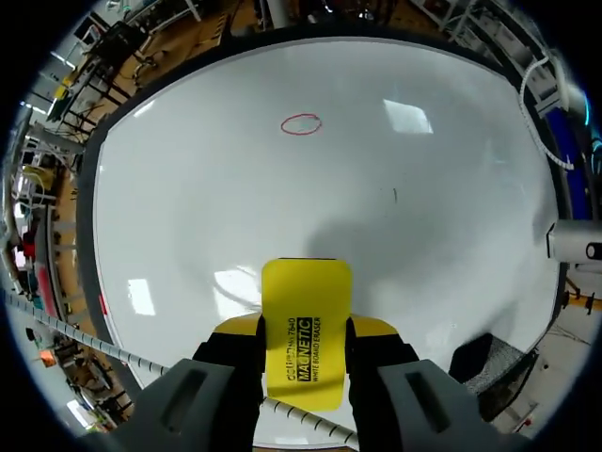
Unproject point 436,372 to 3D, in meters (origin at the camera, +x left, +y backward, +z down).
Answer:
(-0.045, -0.043, 0.049)

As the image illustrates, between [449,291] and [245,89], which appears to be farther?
[245,89]

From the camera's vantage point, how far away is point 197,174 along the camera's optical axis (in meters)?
0.178

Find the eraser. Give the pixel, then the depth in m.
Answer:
[305,319], 0.091 m

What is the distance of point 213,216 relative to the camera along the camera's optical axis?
0.575ft

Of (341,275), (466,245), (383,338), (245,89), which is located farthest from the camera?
(245,89)

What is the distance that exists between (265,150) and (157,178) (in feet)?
0.461

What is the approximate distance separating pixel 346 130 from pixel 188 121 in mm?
185

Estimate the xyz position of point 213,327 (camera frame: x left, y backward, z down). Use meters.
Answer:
(0.096, -0.173, 0.101)

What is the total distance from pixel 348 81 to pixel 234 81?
0.445 feet

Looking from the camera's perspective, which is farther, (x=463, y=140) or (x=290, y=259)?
(x=463, y=140)

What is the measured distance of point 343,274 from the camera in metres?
0.097

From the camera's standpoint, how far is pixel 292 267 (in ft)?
0.319

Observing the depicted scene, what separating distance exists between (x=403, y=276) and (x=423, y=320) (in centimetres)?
5.7

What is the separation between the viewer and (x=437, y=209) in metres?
0.161

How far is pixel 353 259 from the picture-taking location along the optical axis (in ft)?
0.543

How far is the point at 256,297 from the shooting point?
0.170m

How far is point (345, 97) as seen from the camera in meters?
0.170
